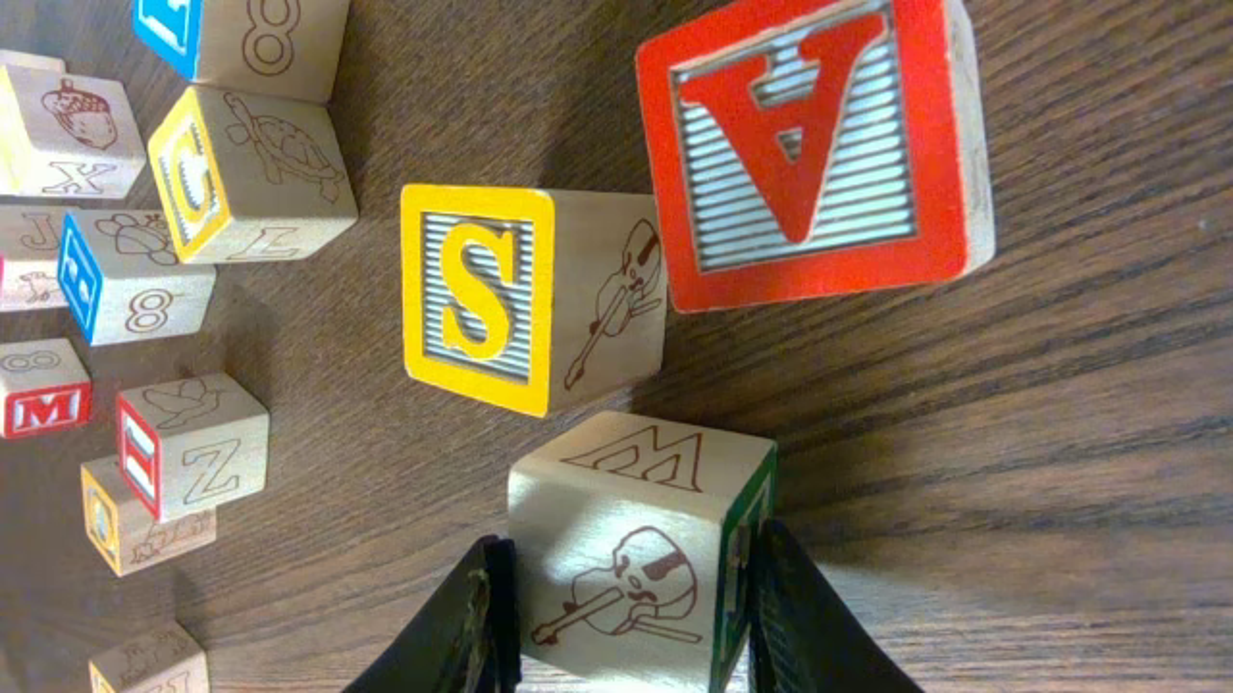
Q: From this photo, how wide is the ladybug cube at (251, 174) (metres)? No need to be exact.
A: 0.04 m
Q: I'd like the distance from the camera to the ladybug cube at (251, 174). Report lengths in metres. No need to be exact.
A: 0.13 m
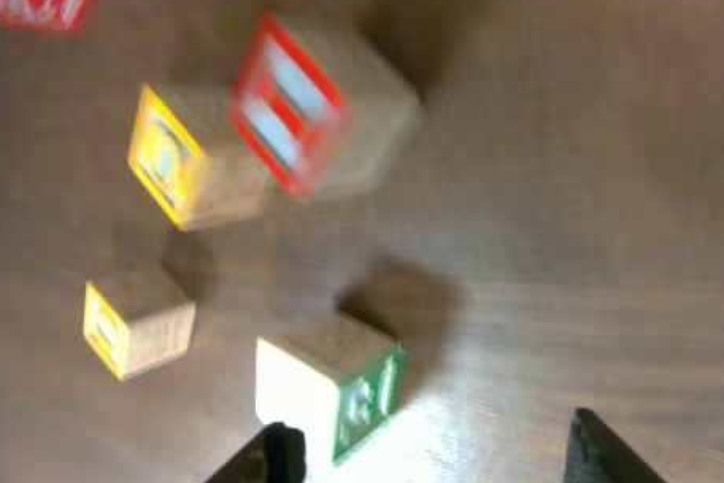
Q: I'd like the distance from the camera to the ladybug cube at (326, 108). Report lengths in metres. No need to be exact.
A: 0.11 m
